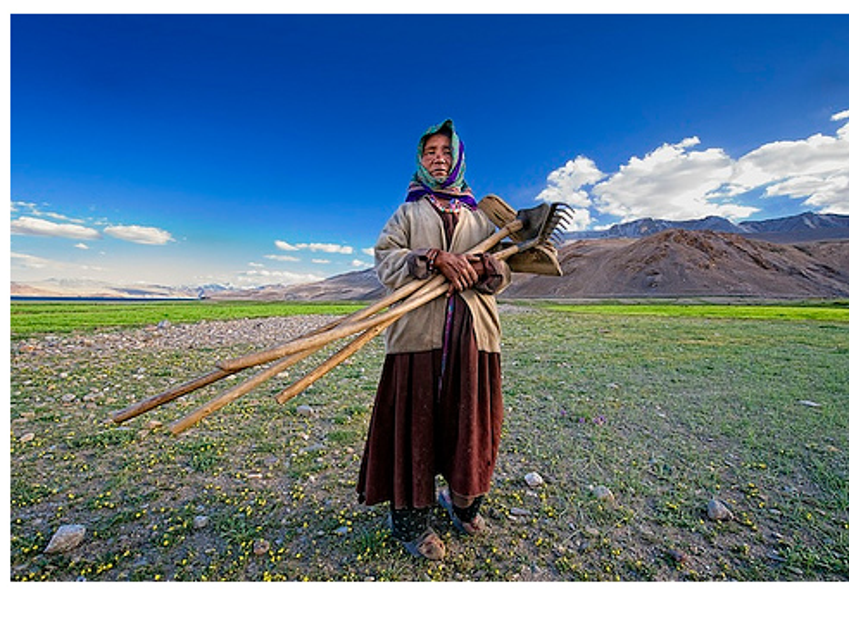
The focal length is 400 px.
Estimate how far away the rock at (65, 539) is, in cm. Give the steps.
Edges: (44, 552), (85, 526)
Physical size ≈ 28.3 cm
Apparent size = √((85 − 44)² + (552 − 526)²) = 49 px
Distance = focal length × physical size / apparent size = 400 × 28.3 / 49 = 231.0 cm
